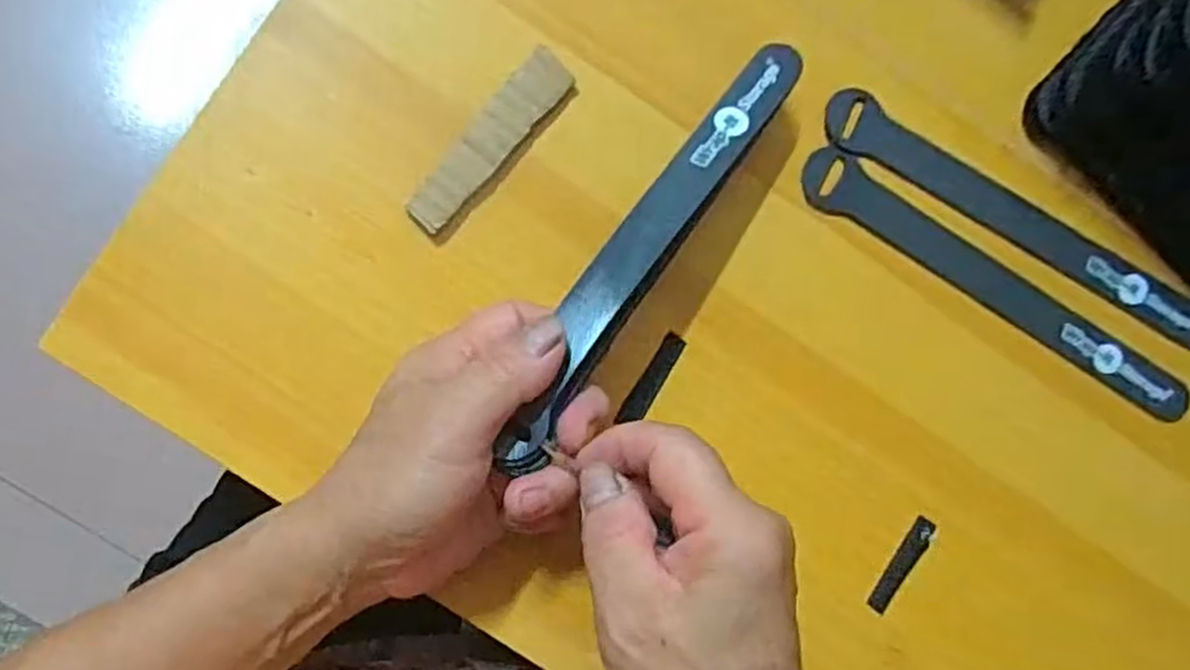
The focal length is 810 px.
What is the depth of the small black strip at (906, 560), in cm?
34.4
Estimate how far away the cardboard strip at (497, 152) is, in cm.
32.5
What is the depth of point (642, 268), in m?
0.289
